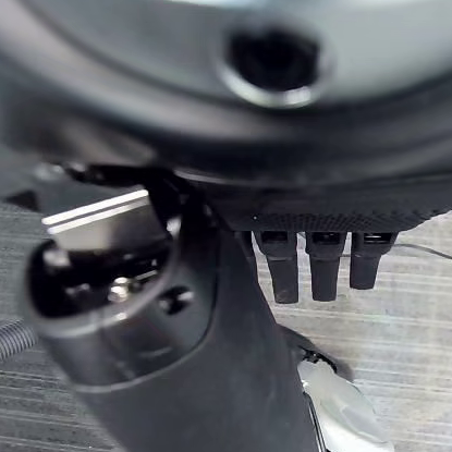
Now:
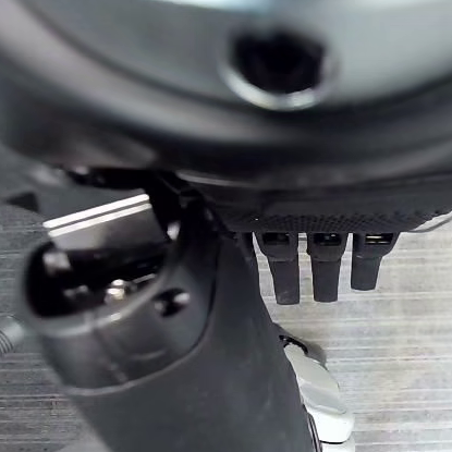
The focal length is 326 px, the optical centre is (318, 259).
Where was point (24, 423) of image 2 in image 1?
[57, 404]
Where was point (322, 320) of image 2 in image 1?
[353, 339]
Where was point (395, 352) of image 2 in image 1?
[426, 381]
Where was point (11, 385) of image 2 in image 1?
[49, 365]
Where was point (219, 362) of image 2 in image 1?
on the gripper
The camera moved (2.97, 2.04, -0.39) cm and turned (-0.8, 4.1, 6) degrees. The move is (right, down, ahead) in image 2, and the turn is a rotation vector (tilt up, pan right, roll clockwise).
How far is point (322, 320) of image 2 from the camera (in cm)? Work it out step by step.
Match in image 1: (353, 339)
Lens distortion: small
Corrected for the turn = (353, 339) rotated by (0.8, -4.1, -6) degrees = (337, 331)
Shift in x = 337 - 322 = 15 px
Pixels from centre = 337 - 318 = 19 px
Depth = (focal length × move right - pixels from centre × move ahead) / shift = (326 × 2.97 - 19 × (-0.39)) / 15 = (968.22 - (-7.41)) / 15 = 975.63 / 15 = 65.0 cm
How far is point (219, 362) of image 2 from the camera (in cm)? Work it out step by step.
Match in image 1: it moves with the camera, so can't triangulate
Depth by eye ≈ 6.3 cm
